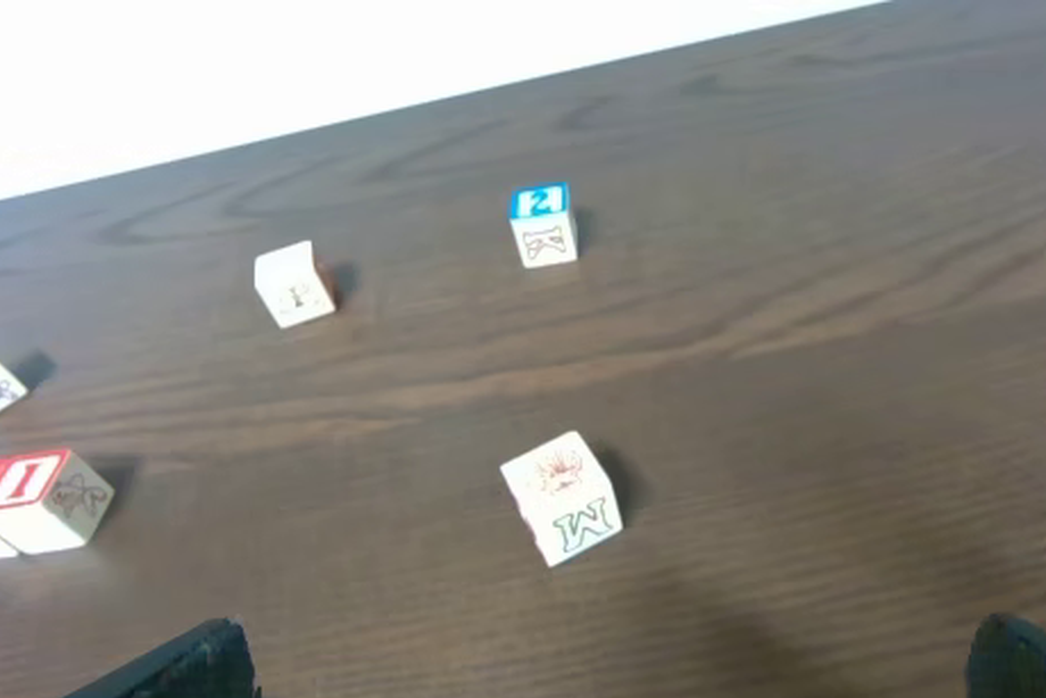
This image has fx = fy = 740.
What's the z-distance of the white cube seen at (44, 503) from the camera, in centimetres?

approx. 29.1 centimetres

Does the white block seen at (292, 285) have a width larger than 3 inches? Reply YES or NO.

NO

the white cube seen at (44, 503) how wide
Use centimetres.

approx. 4.1 centimetres

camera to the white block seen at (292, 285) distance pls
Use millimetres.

approx. 376 millimetres

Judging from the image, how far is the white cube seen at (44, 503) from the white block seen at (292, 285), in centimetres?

approx. 14.7 centimetres

